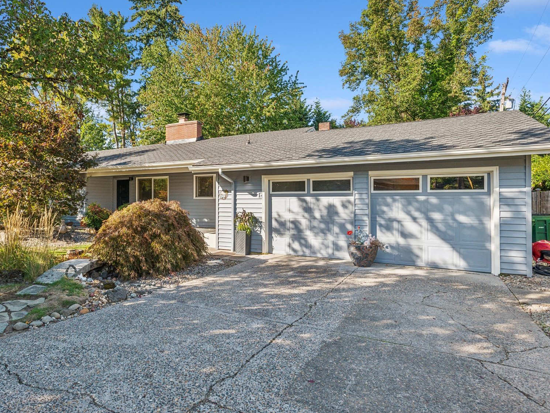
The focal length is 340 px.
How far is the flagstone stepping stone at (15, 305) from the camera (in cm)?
455.5
